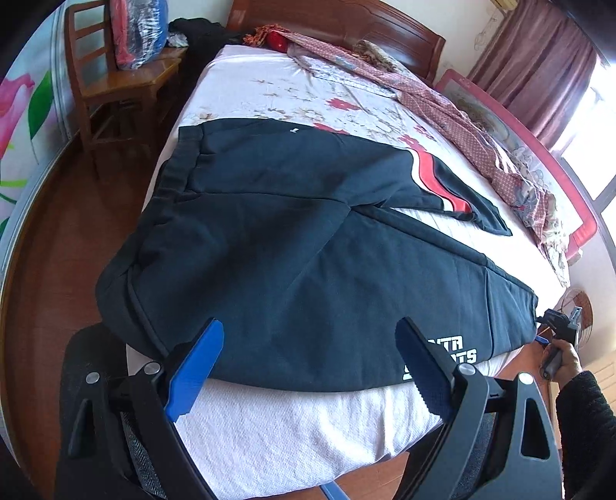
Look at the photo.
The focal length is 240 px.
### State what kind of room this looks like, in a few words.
A bedroom

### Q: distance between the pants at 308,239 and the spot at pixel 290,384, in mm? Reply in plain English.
Looks like 138mm.

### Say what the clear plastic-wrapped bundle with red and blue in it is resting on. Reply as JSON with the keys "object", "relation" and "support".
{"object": "plastic-wrapped bundle", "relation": "on", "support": "wooden chair"}

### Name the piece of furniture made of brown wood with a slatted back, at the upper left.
A wooden chair

